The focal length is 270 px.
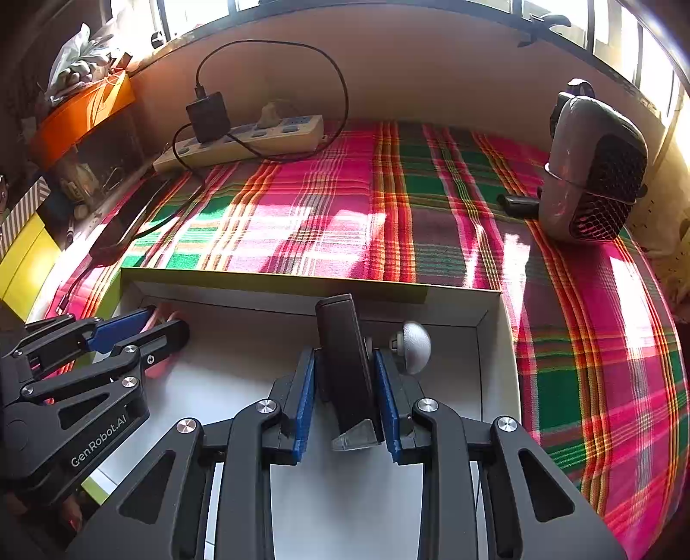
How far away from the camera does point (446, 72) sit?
10.03 inches

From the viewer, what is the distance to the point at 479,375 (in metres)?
0.120

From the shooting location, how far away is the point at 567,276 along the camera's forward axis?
154 millimetres

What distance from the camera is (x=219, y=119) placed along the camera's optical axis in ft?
0.905

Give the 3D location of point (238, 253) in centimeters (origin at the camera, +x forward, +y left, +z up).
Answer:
(18.5, 7.7, 2.6)

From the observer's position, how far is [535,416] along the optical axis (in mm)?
103

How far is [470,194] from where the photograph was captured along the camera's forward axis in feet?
0.707

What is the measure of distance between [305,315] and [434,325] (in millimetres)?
72

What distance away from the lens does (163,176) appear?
11.13 inches

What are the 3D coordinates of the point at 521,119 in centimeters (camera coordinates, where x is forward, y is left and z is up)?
(27.4, -27.4, 26.1)

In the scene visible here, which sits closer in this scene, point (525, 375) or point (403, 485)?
point (403, 485)

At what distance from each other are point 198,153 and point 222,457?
1.161ft

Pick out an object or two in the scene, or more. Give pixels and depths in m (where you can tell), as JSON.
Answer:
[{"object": "small grey heater", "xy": [594, 172]}, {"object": "orange box", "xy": [82, 116]}, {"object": "grey round knob", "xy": [414, 346], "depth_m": 0.111}]

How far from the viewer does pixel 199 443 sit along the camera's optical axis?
0.195ft

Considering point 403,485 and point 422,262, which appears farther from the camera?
point 422,262

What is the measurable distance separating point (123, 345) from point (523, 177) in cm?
38.7

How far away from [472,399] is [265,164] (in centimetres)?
29.5

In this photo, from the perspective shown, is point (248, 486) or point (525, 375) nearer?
point (248, 486)
